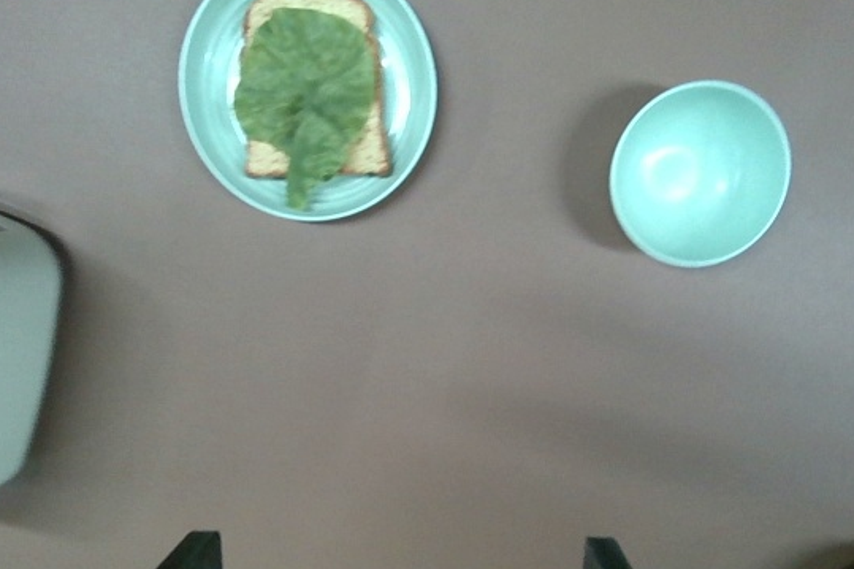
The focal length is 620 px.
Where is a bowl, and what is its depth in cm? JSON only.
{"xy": [702, 164], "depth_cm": 49.8}
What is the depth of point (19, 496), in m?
0.58
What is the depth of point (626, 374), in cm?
54.9
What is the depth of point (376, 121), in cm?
48.1
